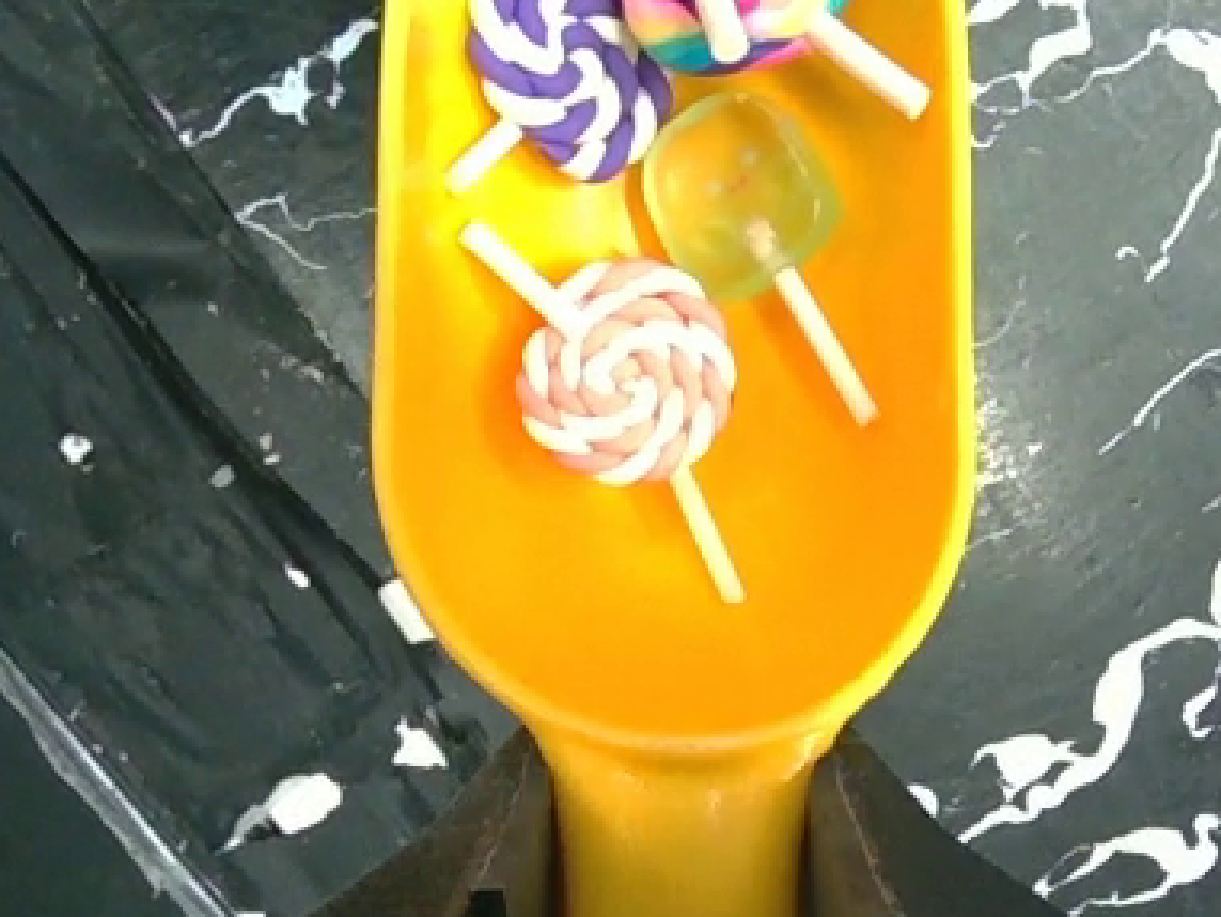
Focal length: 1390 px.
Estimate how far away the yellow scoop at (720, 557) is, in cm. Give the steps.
Physical size ≈ 5.3 cm
Endpoints: (398, 557), (956, 557)
Size in the image = 956 - 398 = 558 px
Distance from the camera = focal length × physical size / size in the image = 1390 × 5.3 / 558 = 13.2 cm
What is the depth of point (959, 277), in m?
0.136
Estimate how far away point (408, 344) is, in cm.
13.8
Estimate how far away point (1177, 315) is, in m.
0.308
